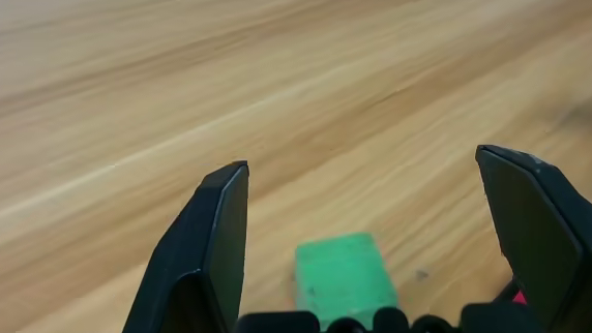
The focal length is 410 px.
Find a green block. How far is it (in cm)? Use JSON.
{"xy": [342, 280], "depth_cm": 18.7}
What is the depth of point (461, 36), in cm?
42.5
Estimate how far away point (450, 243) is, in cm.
24.8
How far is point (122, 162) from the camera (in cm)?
28.3
